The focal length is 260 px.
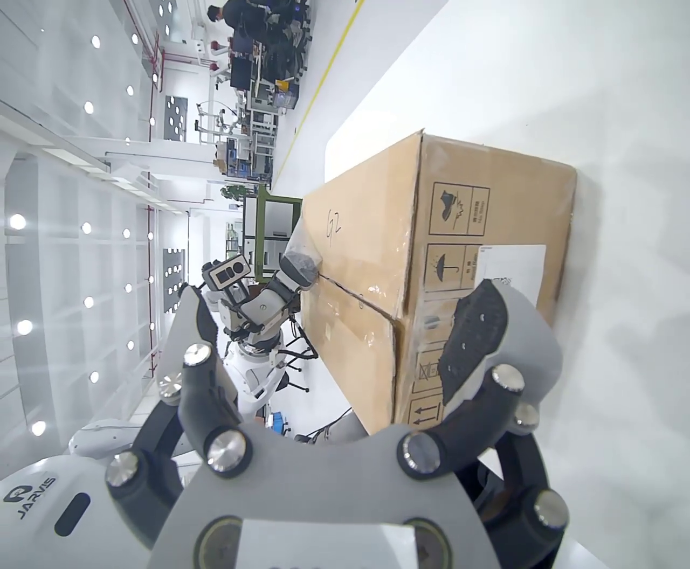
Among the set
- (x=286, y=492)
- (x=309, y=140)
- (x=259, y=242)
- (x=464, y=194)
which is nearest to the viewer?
(x=286, y=492)

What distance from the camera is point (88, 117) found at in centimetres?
389.2

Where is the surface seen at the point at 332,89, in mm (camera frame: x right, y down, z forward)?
(-45, -1999, 2671)

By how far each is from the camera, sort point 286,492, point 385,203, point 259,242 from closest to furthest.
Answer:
point 286,492
point 385,203
point 259,242

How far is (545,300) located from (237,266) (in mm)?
385

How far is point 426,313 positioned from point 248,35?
485.7 centimetres

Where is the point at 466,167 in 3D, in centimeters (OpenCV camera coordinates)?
(8.2, -6.8, 15.8)

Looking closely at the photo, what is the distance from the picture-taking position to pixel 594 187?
0.187m

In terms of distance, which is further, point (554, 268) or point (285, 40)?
point (285, 40)

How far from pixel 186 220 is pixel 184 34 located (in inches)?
157.74

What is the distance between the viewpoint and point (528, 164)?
6.83 inches

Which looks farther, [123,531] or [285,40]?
[285,40]

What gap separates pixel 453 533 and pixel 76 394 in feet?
20.930

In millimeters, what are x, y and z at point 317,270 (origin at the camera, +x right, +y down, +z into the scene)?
(-27, -6, 356)

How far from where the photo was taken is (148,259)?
631.9 centimetres

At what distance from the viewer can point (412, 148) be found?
15.6cm

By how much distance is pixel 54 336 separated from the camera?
3.765 m

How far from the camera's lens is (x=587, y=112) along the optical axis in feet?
0.610

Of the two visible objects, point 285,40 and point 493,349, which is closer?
point 493,349

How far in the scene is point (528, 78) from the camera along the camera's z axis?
23.0 centimetres

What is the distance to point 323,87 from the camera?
295.3cm

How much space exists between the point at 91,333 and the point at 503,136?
6.510 m

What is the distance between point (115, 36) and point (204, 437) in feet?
23.420
